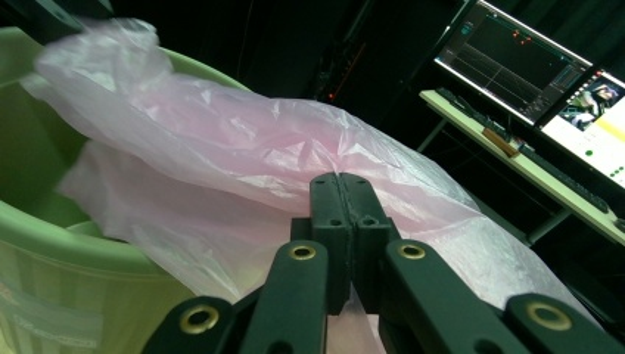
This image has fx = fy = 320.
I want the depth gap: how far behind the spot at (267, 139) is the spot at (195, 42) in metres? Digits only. 1.31
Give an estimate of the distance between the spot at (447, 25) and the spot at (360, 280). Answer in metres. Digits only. 1.65
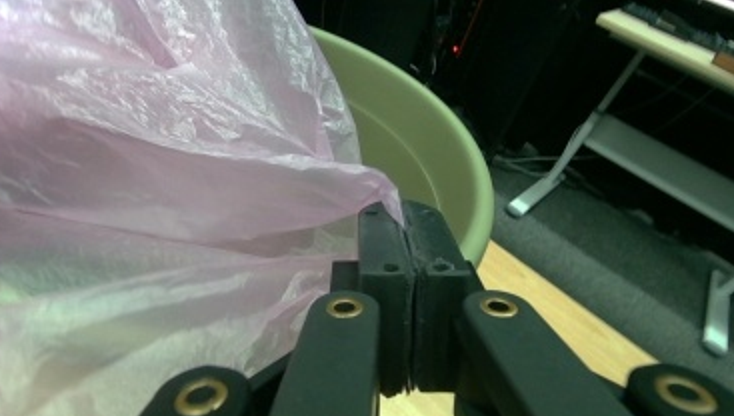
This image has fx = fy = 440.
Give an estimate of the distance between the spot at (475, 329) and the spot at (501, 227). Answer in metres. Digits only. 1.62
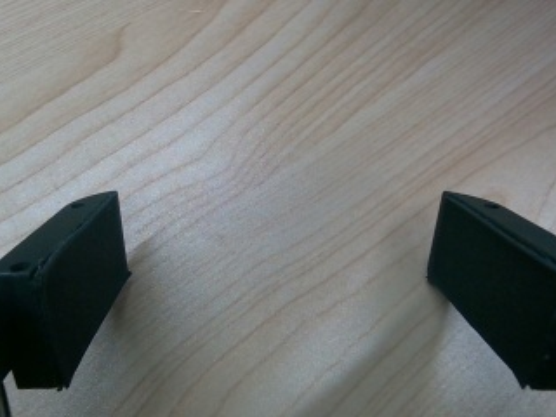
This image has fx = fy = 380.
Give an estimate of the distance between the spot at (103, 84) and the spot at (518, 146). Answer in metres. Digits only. 0.14
